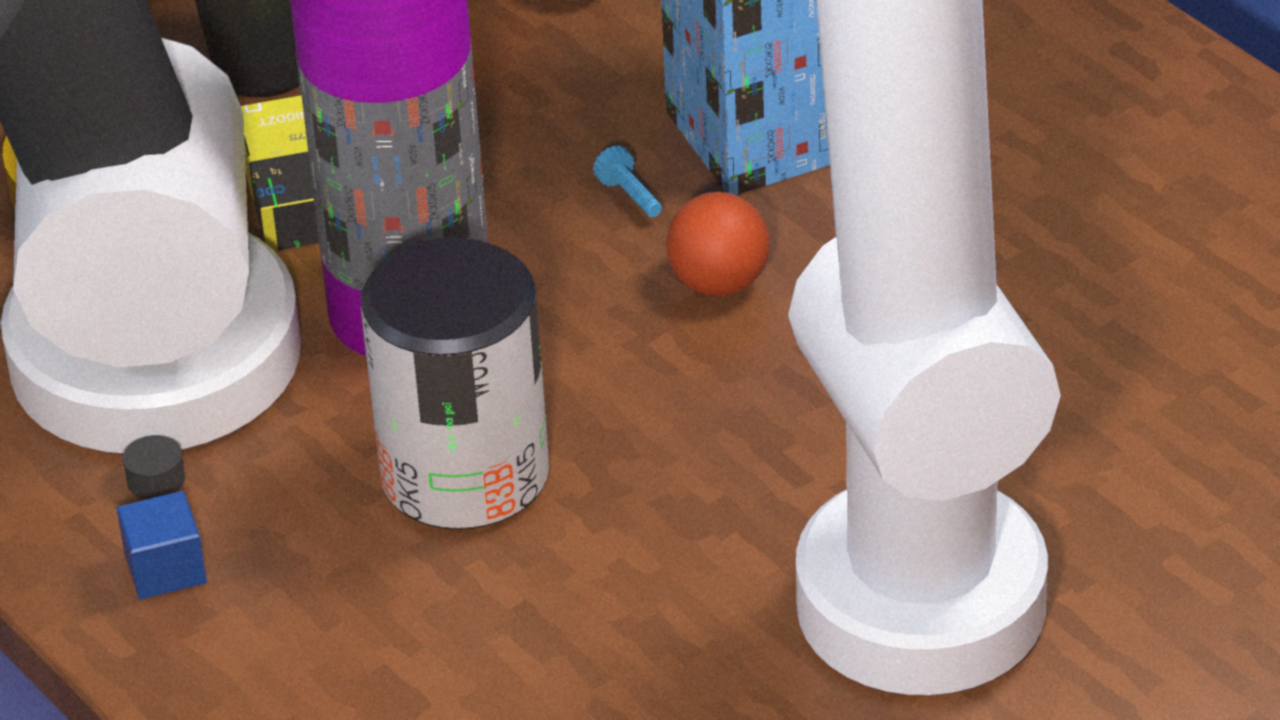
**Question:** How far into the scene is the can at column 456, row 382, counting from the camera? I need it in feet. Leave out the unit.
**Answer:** 5.8

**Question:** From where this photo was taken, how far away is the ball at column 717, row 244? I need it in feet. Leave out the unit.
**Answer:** 6.2

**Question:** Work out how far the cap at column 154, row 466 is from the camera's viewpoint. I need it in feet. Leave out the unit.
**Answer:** 6.0

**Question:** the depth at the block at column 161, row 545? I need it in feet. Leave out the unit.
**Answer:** 5.8

